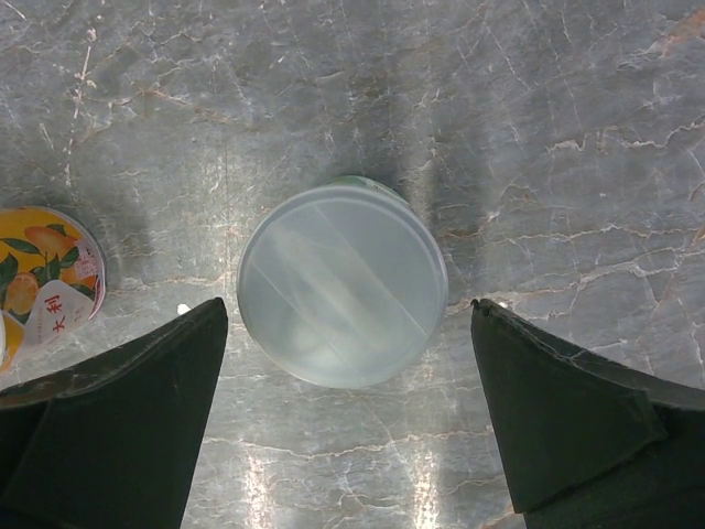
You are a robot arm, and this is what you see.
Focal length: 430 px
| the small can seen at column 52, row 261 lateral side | Left. |
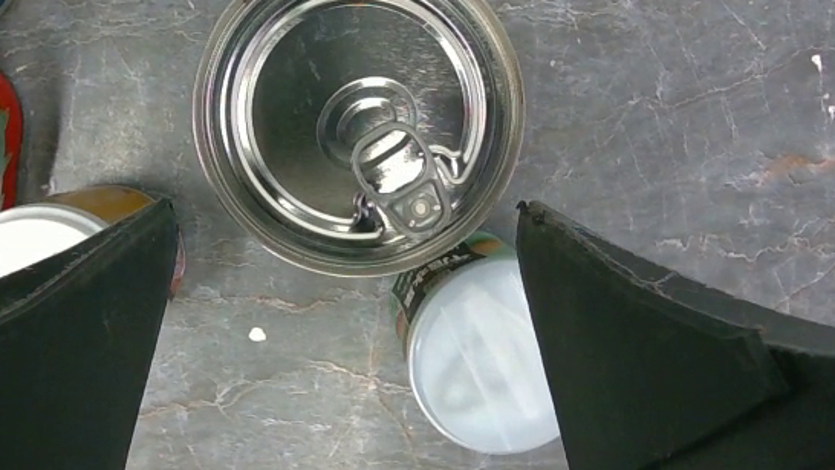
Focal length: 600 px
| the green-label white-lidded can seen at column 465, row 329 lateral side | Right. |
